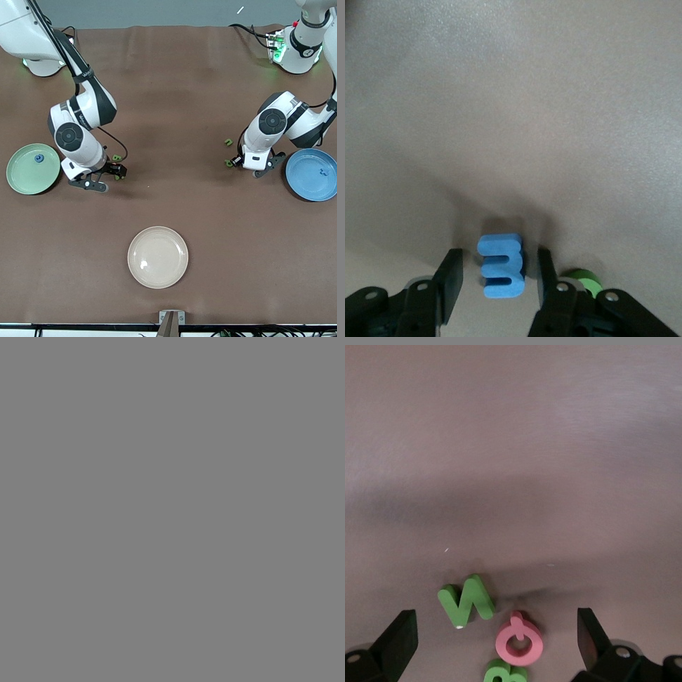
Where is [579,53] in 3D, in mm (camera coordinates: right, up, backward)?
(31, 55, -128)

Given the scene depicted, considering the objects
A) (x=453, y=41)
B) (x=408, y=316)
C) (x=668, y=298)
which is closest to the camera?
(x=408, y=316)

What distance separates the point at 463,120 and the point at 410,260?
8.9 cm

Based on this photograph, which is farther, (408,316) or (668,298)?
(668,298)

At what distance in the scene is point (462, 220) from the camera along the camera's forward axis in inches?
5.97

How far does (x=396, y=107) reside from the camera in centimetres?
14.0

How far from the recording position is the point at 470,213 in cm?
15.1

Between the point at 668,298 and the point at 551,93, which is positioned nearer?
the point at 551,93

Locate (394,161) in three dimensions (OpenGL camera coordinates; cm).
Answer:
(-6.4, 0.4, -14.6)

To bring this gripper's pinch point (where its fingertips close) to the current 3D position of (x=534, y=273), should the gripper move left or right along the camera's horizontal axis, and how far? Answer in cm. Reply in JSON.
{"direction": "right", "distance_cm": 2.1}

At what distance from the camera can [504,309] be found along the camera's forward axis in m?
0.163

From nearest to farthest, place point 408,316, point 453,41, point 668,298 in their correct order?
point 408,316
point 453,41
point 668,298

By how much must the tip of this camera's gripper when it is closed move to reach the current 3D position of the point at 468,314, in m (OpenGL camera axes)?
(-0.019, -0.026, -0.002)

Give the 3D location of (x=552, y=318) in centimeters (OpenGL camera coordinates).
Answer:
(1.3, -4.9, -8.8)

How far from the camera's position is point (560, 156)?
0.140 meters

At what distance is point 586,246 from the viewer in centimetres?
15.1

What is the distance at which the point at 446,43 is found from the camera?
13.1 centimetres

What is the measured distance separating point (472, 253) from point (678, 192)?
0.384 ft

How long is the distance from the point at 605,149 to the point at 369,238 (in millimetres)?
141

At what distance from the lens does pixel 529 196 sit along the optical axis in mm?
146

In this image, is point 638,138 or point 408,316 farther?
point 638,138

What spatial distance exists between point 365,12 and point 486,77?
0.213 ft

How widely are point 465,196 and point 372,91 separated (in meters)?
0.072

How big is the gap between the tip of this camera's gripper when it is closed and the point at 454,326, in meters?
0.045

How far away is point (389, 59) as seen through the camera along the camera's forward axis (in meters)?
0.135

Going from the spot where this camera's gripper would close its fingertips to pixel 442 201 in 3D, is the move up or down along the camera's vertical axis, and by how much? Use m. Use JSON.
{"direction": "up", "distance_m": 0.046}

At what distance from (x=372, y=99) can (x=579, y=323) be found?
14.2 cm
